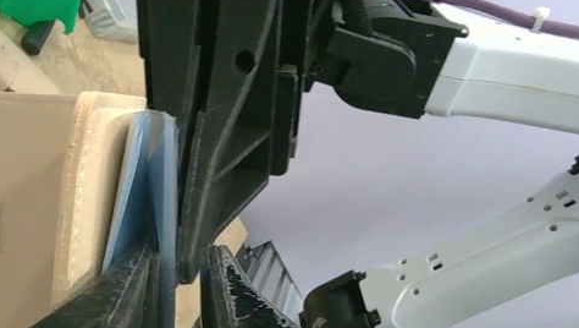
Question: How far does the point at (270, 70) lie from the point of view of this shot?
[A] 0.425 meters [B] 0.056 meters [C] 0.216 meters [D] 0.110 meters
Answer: C

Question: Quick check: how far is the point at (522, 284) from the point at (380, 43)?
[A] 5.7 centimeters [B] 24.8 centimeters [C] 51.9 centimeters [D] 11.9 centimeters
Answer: B

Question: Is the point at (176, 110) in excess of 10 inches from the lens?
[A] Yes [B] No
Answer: B

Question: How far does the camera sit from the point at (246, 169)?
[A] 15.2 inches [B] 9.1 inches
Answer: B

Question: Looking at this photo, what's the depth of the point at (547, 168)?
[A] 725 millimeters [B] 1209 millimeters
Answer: A

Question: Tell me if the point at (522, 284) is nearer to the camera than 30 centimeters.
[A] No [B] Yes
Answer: A

